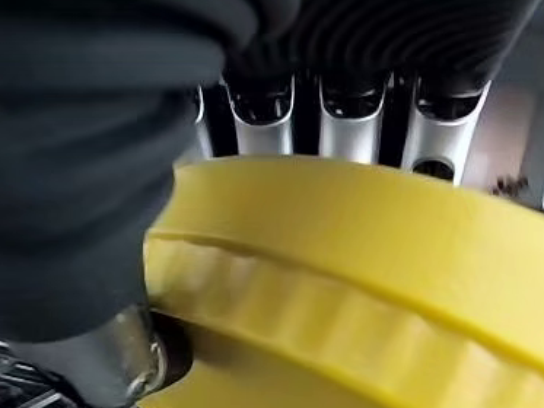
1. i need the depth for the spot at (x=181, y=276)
Somewhere near 9.5 cm.
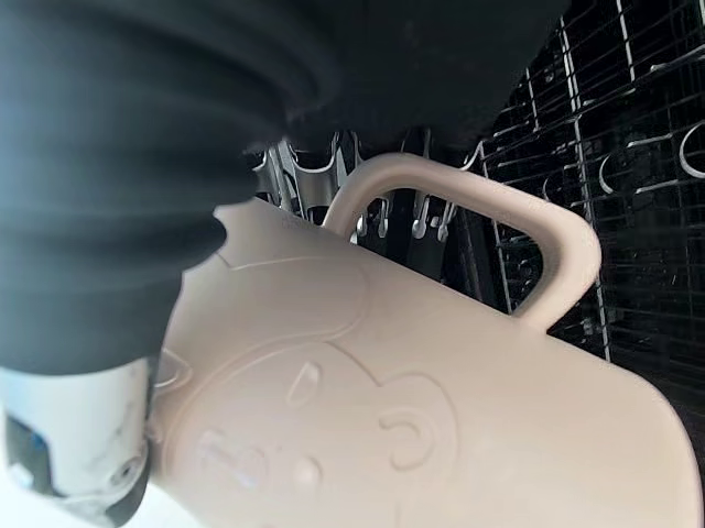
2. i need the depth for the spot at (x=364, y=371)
Somewhere near 6.4 cm.
